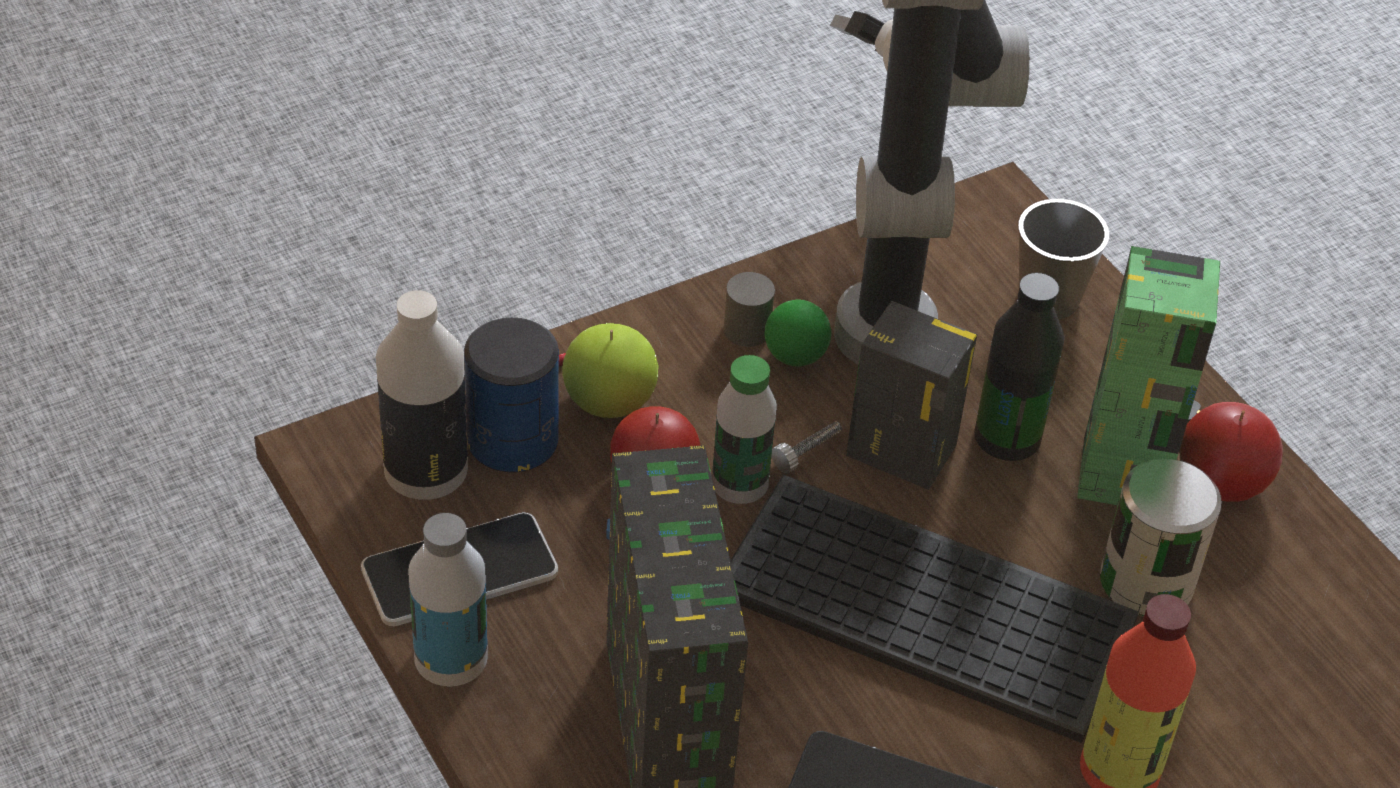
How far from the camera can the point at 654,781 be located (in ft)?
5.33

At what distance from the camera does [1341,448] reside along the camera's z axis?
9.143ft

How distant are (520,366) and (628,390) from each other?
4.35 inches

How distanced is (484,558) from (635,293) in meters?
1.11

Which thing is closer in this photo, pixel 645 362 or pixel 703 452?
pixel 703 452

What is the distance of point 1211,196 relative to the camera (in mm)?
3085

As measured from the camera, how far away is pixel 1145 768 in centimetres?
168.3

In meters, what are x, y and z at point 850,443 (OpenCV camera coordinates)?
(0.122, 0.040, 1.918)

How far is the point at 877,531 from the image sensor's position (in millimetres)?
1856

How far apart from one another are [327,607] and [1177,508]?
1106 millimetres

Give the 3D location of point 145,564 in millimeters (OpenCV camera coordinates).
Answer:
(-606, 186, 2582)

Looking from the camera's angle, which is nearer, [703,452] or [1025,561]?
[703,452]

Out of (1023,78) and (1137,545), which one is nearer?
(1137,545)

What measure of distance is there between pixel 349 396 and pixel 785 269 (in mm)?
850

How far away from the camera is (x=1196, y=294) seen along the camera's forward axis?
1767 mm

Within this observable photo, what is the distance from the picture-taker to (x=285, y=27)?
323.4cm

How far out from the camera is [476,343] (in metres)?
1.85

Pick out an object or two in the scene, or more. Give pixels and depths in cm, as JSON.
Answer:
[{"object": "bottle", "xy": [448, 604], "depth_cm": 168.4}, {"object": "can", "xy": [1159, 533], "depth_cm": 175.6}]
